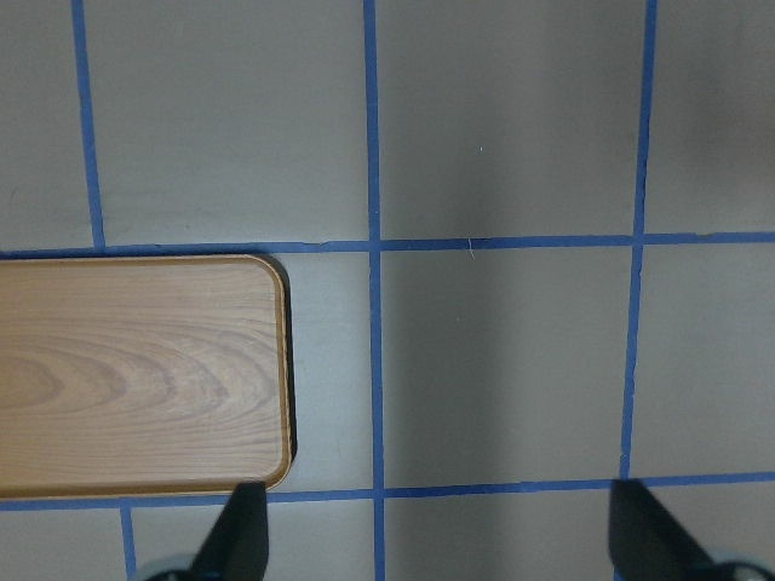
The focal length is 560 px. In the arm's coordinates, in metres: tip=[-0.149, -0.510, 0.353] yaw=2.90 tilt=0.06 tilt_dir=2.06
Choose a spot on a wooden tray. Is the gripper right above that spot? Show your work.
Wooden tray: pixel (143, 366)
Spot straight below the gripper: (389, 297)
Error right in the picture ≈ -0.226 m
Error up in the picture ≈ -0.060 m
Picture right, in the arm's axes = (cos(yaw), sin(yaw)) = (cos(2.90), sin(2.90)) = (-0.971, 0.239)
Picture up, in the arm's axes = (-sin(yaw), cos(yaw)) = (-0.239, -0.971)
Move = error right × picture right + error up × picture up = -0.226 × (-0.971, 0.239) + (-0.060) × (-0.239, -0.971) = (0.234, 0.004) m
Goal = tip + move = (-0.149, -0.510) + (0.234, 0.004) = (0.085, -0.506) m
Distance to move = √(0.234² + 0.004²) = 0.234 m
Lined up (within 0.02 m)? 0.234 ≥ 0.02, so no
